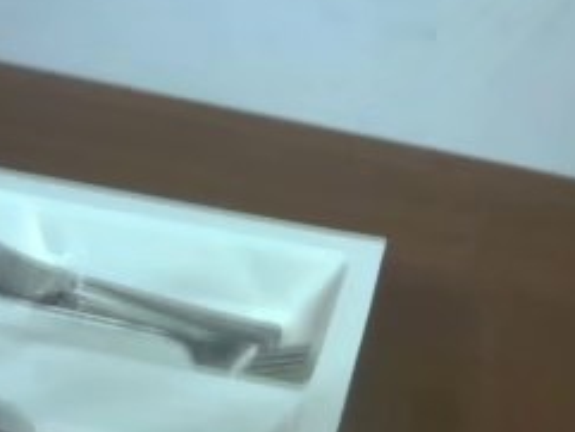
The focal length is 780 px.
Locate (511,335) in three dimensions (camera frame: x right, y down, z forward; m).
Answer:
(0.136, 0.072, 0.453)

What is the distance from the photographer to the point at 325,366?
1.193 feet

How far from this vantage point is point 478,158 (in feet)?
1.989

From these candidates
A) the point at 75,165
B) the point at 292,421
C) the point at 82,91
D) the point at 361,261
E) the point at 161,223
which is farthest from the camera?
the point at 82,91

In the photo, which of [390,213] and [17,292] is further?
[390,213]

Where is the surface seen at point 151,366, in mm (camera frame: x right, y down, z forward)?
(-60, 69, 373)

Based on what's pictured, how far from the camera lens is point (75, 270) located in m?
0.491

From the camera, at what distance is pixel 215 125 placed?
635mm

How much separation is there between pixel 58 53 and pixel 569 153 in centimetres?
43.1

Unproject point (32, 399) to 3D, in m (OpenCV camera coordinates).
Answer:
(-0.121, 0.089, 0.403)

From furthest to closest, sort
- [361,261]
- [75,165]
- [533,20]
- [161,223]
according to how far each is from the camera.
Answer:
[75,165], [533,20], [161,223], [361,261]

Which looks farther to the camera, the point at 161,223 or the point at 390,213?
the point at 390,213

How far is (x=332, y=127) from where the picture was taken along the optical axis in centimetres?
63.7

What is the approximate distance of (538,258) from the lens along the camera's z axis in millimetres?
509

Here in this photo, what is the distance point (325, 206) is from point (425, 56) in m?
0.140

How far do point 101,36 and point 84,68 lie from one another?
1.47 inches

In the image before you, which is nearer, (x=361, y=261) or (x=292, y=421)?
(x=292, y=421)

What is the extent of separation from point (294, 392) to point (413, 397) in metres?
0.090

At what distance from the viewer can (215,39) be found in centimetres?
63.2

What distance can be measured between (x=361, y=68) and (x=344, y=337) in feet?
0.935

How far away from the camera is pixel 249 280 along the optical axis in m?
0.459

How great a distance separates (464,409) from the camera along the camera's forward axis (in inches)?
16.11

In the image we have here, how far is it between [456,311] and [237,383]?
0.166 metres
